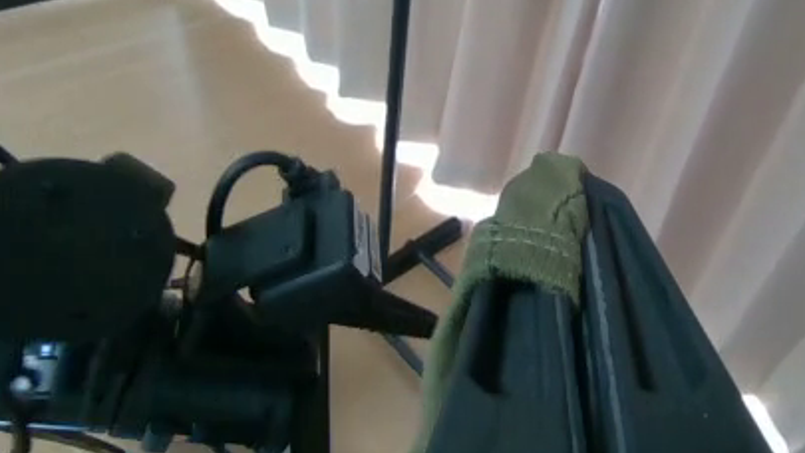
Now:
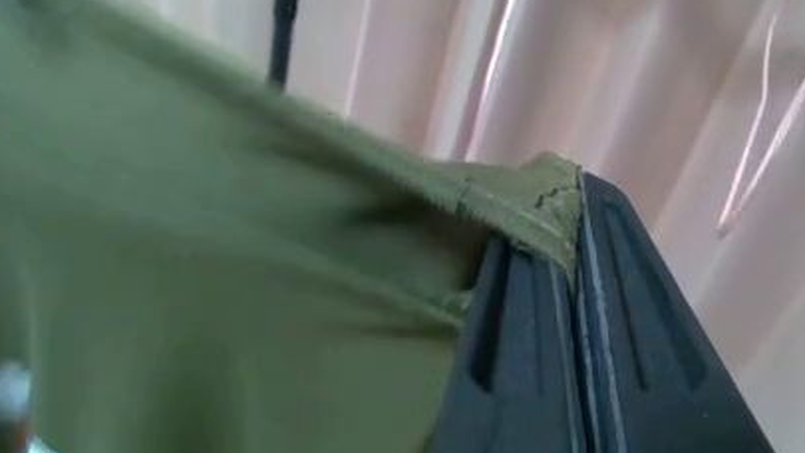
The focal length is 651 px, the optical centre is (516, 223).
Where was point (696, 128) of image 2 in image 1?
out of view
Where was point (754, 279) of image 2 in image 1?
out of view
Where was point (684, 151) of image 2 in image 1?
out of view
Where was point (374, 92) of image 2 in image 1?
out of view
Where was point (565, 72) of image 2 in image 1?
out of view
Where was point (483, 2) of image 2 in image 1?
out of view
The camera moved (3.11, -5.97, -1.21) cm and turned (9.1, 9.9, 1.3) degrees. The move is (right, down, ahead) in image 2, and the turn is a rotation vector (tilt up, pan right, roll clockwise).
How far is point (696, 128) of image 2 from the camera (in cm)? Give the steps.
Match in image 1: out of view, so can't triangulate
Estimated depth ~ 71.2 cm
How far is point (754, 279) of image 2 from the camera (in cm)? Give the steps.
Match in image 1: out of view, so can't triangulate
Estimated depth ~ 75.8 cm
